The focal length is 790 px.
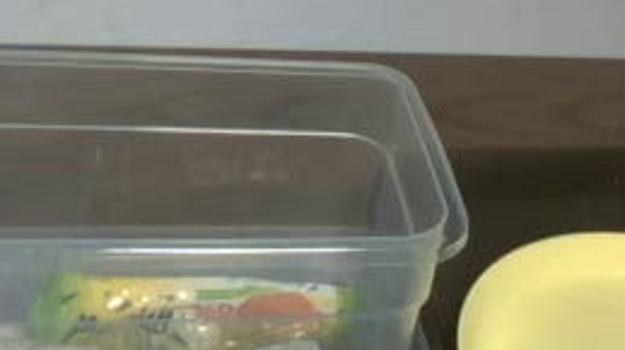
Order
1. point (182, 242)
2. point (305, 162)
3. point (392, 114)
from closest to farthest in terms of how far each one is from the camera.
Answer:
1. point (182, 242)
2. point (392, 114)
3. point (305, 162)

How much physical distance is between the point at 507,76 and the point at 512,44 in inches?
1.58

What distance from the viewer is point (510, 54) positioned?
61.8cm

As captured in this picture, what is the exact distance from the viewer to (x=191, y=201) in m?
0.372

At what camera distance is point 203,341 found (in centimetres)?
28.5

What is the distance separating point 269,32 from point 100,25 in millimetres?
121

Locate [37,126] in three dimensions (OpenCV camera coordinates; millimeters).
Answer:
(-115, -20, 341)

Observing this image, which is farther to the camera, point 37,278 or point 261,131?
point 261,131

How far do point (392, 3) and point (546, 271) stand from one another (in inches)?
11.33

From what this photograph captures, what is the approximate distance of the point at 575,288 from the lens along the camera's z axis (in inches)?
14.44

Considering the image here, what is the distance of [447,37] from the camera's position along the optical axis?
0.606m

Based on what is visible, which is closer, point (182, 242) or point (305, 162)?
point (182, 242)

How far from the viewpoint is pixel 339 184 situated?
14.45 inches

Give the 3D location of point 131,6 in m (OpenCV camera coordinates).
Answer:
(-0.128, -0.121, 0.576)

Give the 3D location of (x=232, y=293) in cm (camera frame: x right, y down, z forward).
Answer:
(-2.5, 3.8, 25.6)

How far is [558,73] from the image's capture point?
598 millimetres

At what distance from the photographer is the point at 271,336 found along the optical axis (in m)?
0.273

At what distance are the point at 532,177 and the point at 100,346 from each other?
27.7 cm

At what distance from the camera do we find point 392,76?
0.330 metres

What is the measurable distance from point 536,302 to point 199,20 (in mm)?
342

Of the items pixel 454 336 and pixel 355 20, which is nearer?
pixel 454 336

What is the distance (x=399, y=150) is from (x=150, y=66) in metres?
0.108

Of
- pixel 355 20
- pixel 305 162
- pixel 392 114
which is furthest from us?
pixel 355 20
